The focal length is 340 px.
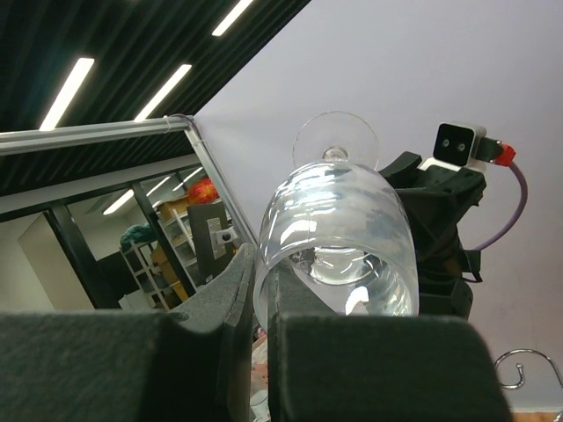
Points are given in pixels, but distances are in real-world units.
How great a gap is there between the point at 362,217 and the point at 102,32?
2.484m

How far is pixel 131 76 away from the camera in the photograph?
262.9 centimetres

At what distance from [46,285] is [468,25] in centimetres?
473.2

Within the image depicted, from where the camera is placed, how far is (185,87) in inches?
128.23

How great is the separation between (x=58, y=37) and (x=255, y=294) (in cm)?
245.0

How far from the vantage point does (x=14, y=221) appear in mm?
3653

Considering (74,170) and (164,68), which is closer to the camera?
(164,68)

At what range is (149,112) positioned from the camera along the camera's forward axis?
3346 millimetres

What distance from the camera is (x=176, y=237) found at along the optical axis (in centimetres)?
431.8

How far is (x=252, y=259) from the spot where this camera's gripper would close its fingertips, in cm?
2.5

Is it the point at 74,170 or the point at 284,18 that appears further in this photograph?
the point at 74,170

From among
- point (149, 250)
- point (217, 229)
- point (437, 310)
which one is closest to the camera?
point (437, 310)

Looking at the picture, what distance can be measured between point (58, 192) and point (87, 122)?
1.273m

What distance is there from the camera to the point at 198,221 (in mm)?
922

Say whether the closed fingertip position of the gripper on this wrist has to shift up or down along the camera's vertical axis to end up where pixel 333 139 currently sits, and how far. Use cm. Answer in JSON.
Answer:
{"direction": "up", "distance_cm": 7.3}

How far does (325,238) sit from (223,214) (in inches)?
38.29

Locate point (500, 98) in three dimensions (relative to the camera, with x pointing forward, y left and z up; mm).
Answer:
(587, -385, 192)

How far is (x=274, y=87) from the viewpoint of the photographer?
0.814 metres

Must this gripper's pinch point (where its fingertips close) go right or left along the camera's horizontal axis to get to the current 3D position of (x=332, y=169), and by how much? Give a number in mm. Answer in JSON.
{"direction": "right", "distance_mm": 31}

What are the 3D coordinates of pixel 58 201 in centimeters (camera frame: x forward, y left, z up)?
(374.6, 243.6, 7.6)

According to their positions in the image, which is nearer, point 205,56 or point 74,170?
point 205,56

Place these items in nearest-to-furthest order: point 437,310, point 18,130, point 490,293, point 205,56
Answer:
1. point 437,310
2. point 490,293
3. point 18,130
4. point 205,56

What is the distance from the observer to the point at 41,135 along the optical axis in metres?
0.663

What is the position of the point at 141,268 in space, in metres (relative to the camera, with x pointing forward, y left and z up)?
(4.204, 1.698, -0.739)

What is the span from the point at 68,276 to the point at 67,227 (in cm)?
54.2

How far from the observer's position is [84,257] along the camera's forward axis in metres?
3.759

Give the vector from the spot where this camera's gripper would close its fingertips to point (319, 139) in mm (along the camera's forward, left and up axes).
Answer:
(115, -38, 73)
